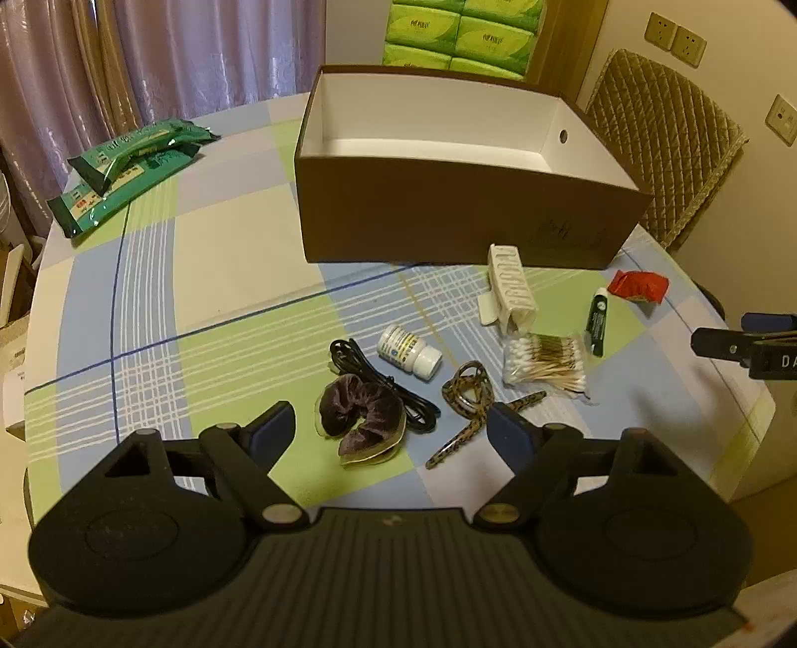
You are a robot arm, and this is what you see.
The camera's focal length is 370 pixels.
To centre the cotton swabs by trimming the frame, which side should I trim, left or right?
left
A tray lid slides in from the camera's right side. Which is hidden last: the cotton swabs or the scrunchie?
the scrunchie
